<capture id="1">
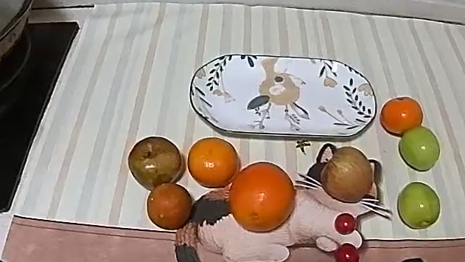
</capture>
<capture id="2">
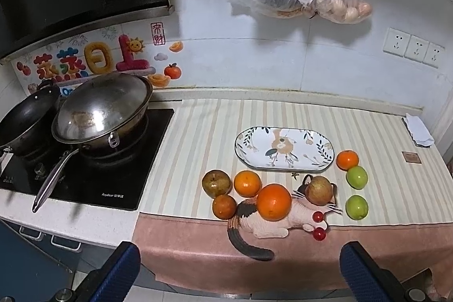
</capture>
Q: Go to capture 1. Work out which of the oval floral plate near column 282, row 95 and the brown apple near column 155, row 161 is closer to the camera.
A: brown apple
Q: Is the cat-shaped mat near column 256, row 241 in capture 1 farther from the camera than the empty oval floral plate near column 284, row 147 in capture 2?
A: No
